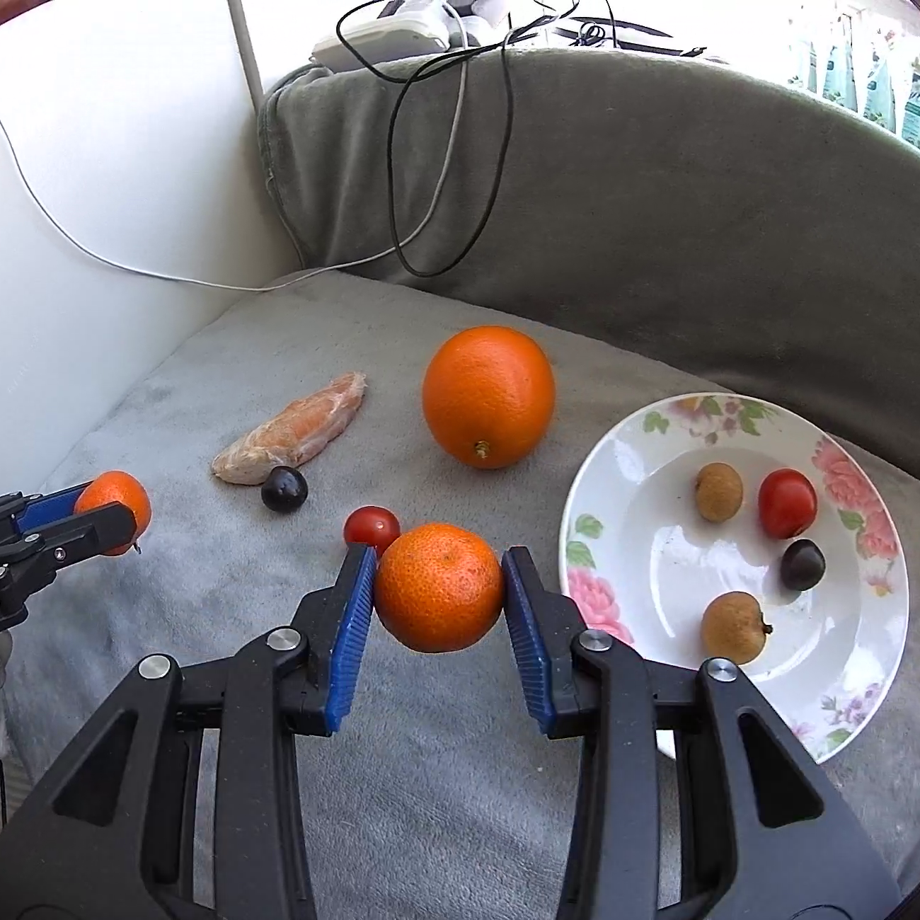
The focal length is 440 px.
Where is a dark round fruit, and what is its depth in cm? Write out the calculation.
Location: (283, 490)
Endpoints: (272, 510), (297, 470)
Apparent size = √((297 - 272)² + (510 - 470)²) = 47 px
Actual size ≈ 2.4 cm
Distance = focal length · actual size / apparent size = 440 · 2.4 / 47 = 22.5 cm
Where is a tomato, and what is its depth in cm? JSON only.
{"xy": [786, 496], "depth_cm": 14.8}
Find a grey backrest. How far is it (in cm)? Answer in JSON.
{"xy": [723, 225], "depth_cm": 18.3}
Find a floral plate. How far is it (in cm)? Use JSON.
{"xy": [645, 563], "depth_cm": 16.2}
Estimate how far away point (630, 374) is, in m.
0.245
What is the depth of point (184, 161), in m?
0.279
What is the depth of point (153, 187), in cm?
27.0
